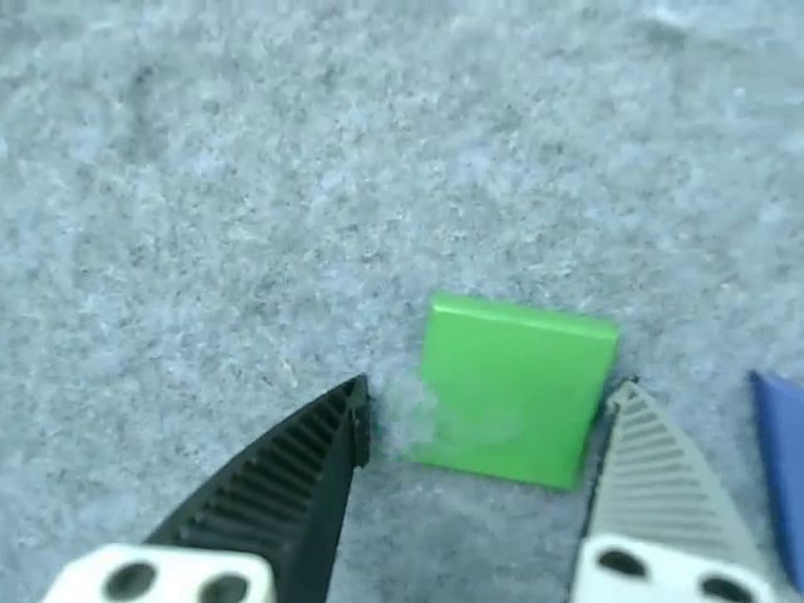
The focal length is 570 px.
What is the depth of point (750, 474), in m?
0.117
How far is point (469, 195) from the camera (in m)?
0.106
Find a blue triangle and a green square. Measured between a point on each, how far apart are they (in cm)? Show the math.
Blue triangle: pixel (776, 396), depth ≈ 10.7 cm
Green square: pixel (515, 373), depth ≈ 10.6 cm
Offset across the image ≈ 5.0 cm
Depth offset = 10.7 - 10.6 = 0.1 cm
Total distance = sqrt(offset across the image^2 + depth offset^2) = sqrt(5.0^2 + 0.1^2) = 5.0 cm
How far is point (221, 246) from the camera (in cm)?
11.4
